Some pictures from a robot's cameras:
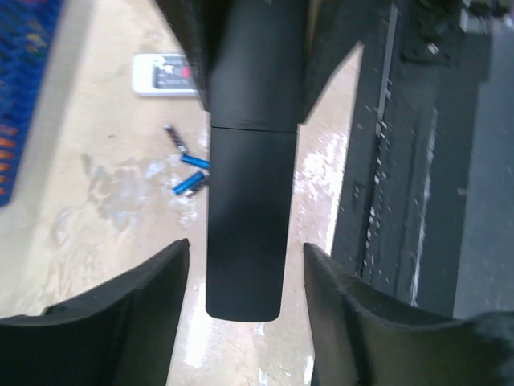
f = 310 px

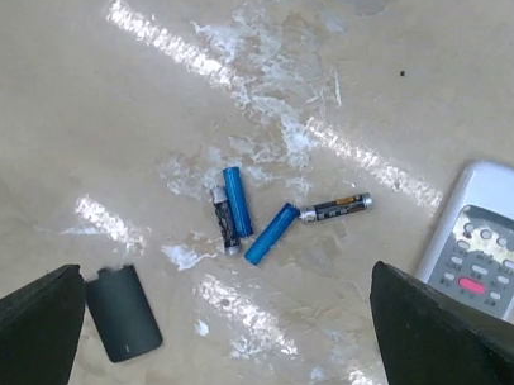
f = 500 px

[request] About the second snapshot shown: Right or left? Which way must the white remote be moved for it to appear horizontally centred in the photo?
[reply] left
